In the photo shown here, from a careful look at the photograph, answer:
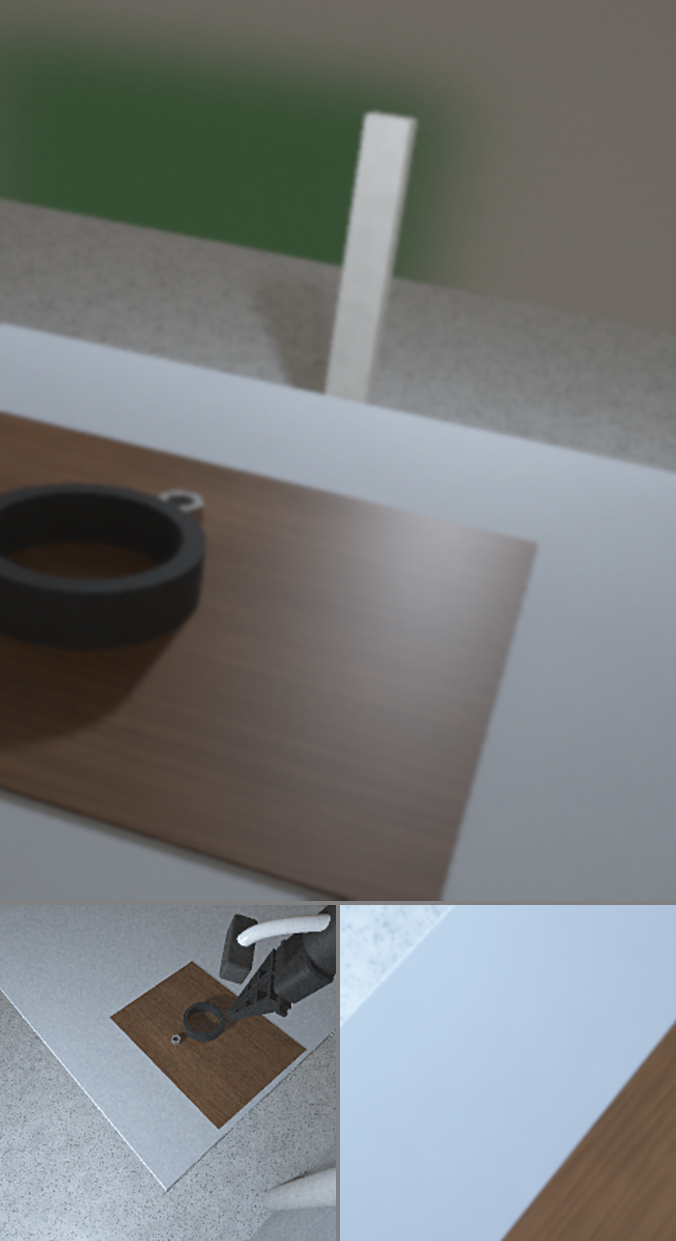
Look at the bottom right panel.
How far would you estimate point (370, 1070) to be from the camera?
37.3 cm

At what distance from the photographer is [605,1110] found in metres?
0.353

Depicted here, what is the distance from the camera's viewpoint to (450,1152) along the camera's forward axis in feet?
1.155

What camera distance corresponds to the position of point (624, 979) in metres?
0.383

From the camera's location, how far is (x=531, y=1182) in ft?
1.125
